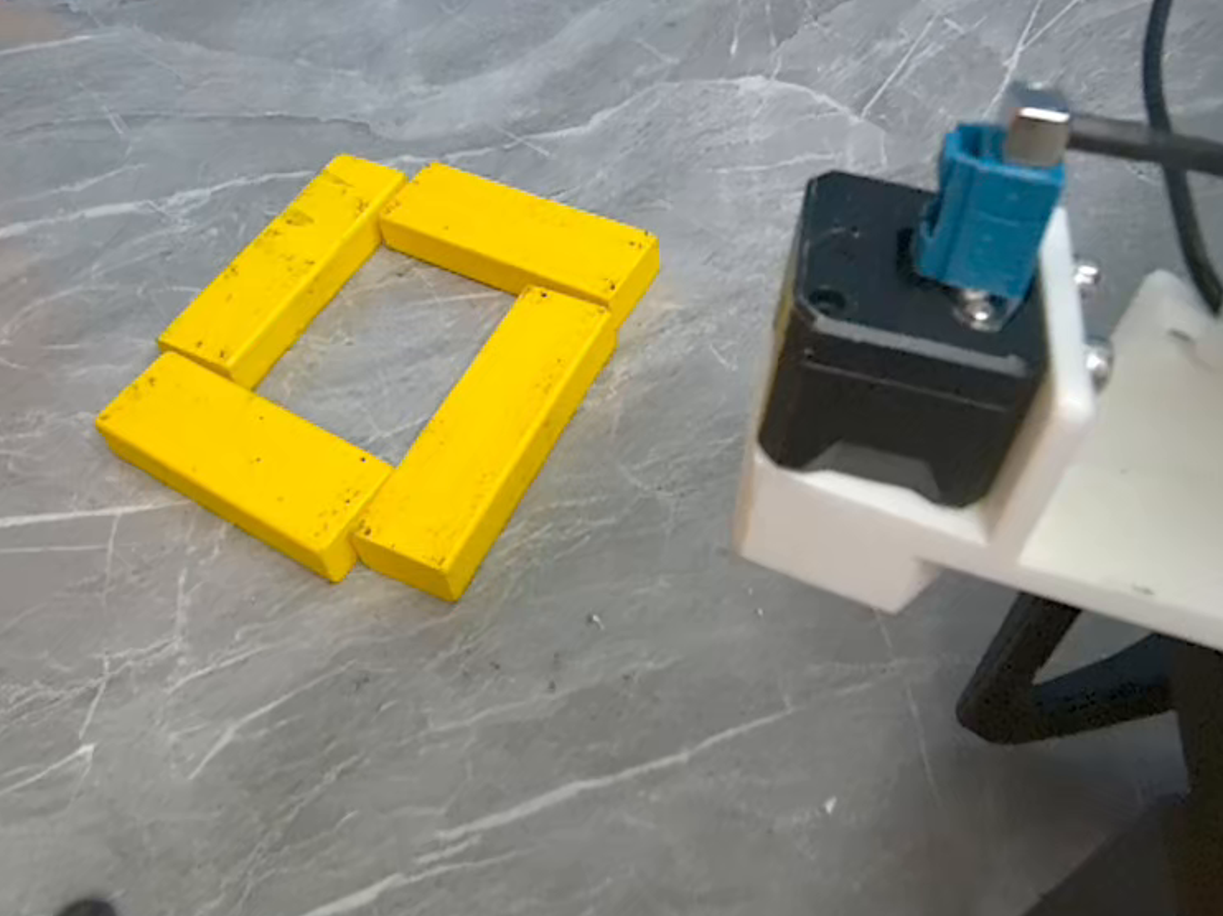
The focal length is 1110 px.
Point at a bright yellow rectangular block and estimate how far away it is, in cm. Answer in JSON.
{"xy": [432, 526], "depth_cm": 28.3}
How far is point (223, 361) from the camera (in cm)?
33.0
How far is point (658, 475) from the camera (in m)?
0.307
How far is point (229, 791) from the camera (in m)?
0.257
